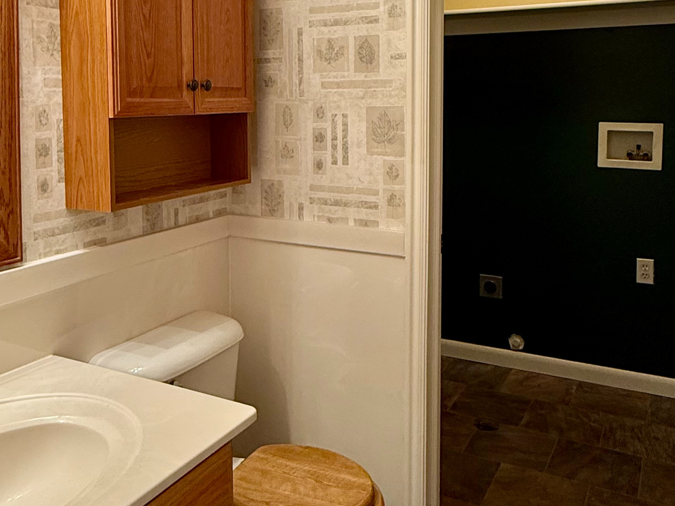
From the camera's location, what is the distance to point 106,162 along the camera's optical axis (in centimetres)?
175

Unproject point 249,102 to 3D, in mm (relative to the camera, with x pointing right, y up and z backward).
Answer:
(-246, 421, -2207)

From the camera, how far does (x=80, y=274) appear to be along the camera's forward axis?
187cm

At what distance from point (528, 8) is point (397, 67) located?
1.71 meters

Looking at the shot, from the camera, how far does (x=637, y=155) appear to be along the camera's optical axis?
140 inches

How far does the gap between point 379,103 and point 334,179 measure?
9.9 inches

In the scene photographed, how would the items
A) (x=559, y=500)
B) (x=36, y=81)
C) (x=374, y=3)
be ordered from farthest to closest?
(x=559, y=500)
(x=374, y=3)
(x=36, y=81)

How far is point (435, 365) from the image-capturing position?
7.47ft

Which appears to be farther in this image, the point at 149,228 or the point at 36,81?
the point at 149,228

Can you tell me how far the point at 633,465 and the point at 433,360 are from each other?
1.26 meters

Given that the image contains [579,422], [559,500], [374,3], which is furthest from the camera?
[579,422]

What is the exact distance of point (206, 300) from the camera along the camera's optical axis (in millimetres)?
2381

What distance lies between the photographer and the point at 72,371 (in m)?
1.73

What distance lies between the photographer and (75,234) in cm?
187

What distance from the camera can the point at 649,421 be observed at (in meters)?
3.45

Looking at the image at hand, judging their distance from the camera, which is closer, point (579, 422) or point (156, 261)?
point (156, 261)

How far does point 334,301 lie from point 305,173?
38cm

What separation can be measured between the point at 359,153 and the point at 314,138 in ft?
0.49

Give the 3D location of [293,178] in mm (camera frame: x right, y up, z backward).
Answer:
(-130, 219, -2317)

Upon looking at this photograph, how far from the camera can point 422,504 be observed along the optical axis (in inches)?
89.6

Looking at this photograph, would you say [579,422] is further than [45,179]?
Yes

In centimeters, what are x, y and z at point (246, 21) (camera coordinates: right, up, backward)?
(-25, 63, -216)

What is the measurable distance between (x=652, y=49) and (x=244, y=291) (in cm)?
216
